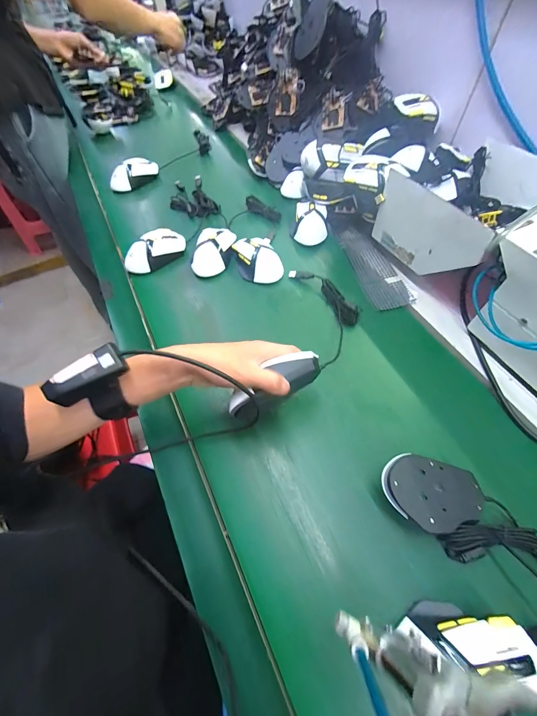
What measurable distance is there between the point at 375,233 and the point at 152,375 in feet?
1.582

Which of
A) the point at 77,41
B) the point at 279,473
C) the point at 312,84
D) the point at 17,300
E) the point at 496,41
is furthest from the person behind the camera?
the point at 17,300

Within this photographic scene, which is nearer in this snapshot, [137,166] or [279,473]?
[279,473]

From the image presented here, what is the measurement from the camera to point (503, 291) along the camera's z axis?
409mm

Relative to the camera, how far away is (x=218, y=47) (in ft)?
4.020

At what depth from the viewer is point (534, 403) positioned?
0.420 meters

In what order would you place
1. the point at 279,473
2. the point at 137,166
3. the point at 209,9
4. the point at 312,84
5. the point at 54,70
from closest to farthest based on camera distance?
the point at 279,473 → the point at 312,84 → the point at 137,166 → the point at 209,9 → the point at 54,70

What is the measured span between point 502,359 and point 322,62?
2.400 feet

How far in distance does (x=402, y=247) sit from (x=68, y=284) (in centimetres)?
195.4

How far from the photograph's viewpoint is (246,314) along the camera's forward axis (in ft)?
1.899

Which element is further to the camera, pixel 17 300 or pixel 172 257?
pixel 17 300

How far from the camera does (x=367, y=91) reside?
2.191 feet

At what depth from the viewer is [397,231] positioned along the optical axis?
0.528 m

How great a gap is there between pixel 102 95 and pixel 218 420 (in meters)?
1.295

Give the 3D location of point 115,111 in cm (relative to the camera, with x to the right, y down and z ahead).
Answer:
(-51.9, -83.4, 102.8)

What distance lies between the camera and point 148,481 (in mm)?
521

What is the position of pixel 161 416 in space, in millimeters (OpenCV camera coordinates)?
(-150, 82, 428)

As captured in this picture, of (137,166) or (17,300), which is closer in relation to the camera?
(137,166)

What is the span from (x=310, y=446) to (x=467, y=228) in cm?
36.8

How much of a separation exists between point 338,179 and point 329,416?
486mm

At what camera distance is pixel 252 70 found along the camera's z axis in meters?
0.821

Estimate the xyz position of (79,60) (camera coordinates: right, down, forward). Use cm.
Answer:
(-57.8, -90.9, 92.7)

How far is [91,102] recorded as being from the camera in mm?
1098
